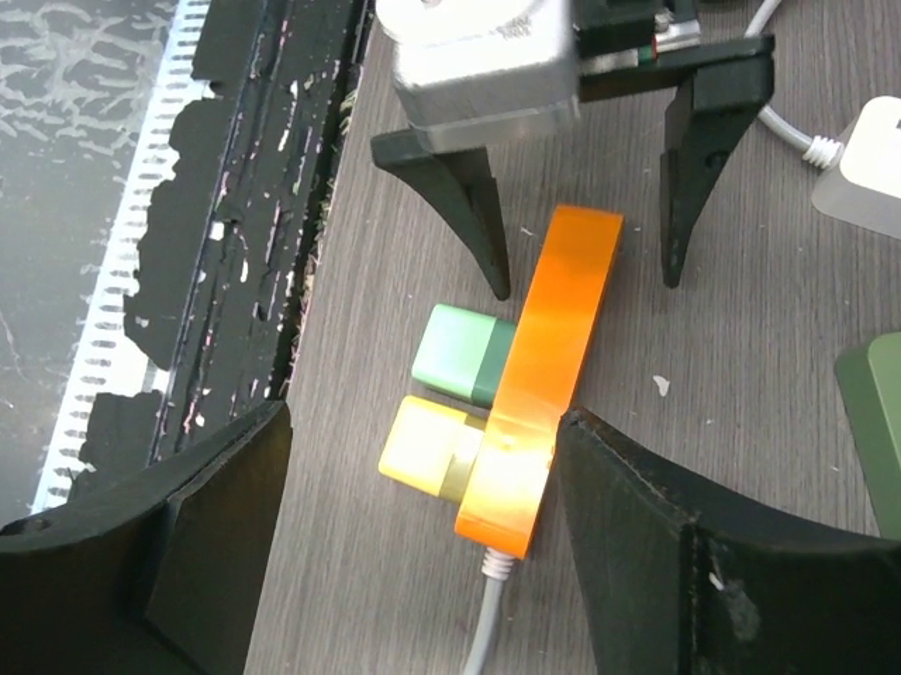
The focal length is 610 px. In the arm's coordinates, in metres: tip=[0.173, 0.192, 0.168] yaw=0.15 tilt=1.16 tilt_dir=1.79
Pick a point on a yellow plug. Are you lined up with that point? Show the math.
Yellow plug: at (431, 449)
Spot straight below the gripper: (463, 464)
Gap right in the image ≈ -0.014 m
Gap up in the image ≈ 0.007 m
Image right, in the arm's axes = (cos(yaw), sin(yaw)) = (cos(0.15), sin(0.15)) = (0.989, 0.149)
Image up, in the arm's axes = (-sin(yaw), cos(yaw)) = (-0.149, 0.989)
Move = gap right × image right + gap up × image up = -0.014 × (0.989, 0.149) + 0.007 × (-0.149, 0.989) = (-0.015, 0.005) m
Target = tip + move = (0.173, 0.192) + (-0.015, 0.005) = (0.158, 0.197) m
Length of the move = √((-0.015)² + 0.005²) = 0.016 m
Lined up (within 0.02 m)? 0.016 < 0.02, so yes
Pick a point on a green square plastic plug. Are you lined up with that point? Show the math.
Green square plastic plug: at (465, 348)
Spot straight below the gripper: (463, 464)
Gap right in the image ≈ 0.002 m
Gap up in the image ≈ 0.054 m
Image right, in the arm's axes = (cos(yaw), sin(yaw)) = (cos(0.15), sin(0.15)) = (0.989, 0.149)
Image up, in the arm's axes = (-sin(yaw), cos(yaw)) = (-0.149, 0.989)
Move = gap right × image right + gap up × image up = 0.002 × (0.989, 0.149) + 0.054 × (-0.149, 0.989) = (-0.006, 0.054) m
Target = tip + move = (0.173, 0.192) + (-0.006, 0.054) = (0.167, 0.246) m
Length of the move = √((-0.006)² + 0.054²) = 0.054 m
Lined up (within 0.02 m)? 0.054 ≥ 0.02, so no
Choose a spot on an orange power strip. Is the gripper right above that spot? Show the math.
Orange power strip: at (539, 380)
Spot straight below the gripper: (463, 464)
Gap right in the image ≈ 0.035 m
Gap up in the image ≈ 0.032 m
Image right, in the arm's axes = (cos(yaw), sin(yaw)) = (cos(0.15), sin(0.15)) = (0.989, 0.149)
Image up, in the arm's axes = (-sin(yaw), cos(yaw)) = (-0.149, 0.989)
Move = gap right × image right + gap up × image up = 0.035 × (0.989, 0.149) + 0.032 × (-0.149, 0.989) = (0.030, 0.037) m
Target = tip + move = (0.173, 0.192) + (0.030, 0.037) = (0.203, 0.229) m
Length of the move = √(0.030² + 0.037²) = 0.048 m
Lined up (within 0.02 m)? 0.048 ≥ 0.02, so no
